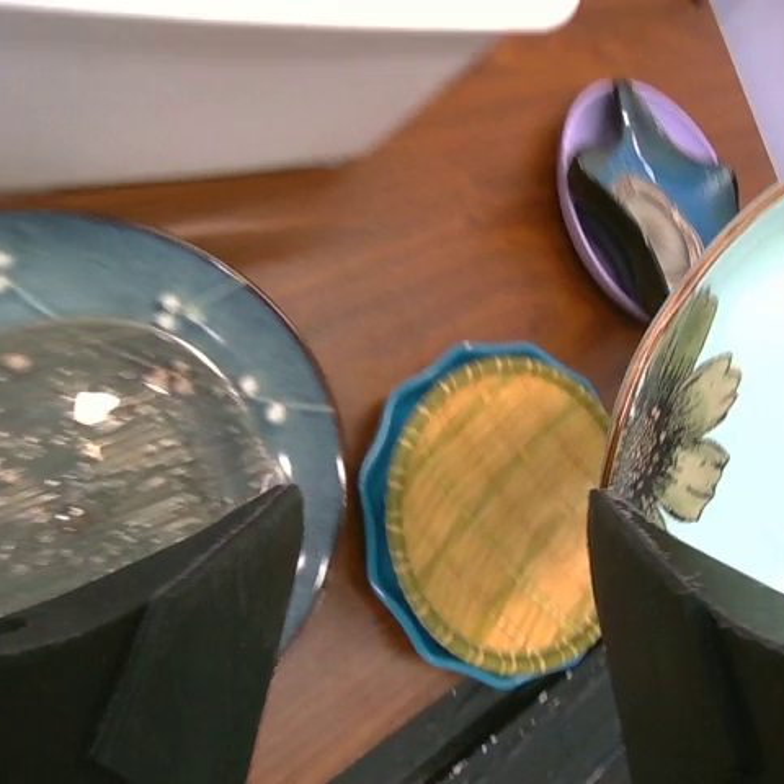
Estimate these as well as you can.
Q1. To put the lilac plate at x=590, y=118 at the image centre by sliding the object itself, should it move right or left? Return JSON.
A1. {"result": "left"}

Q2. Say someone nudges the lilac plate at x=590, y=118 straight toward the middle of the picture. Would it slide right or left? Return JSON.
A2. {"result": "left"}

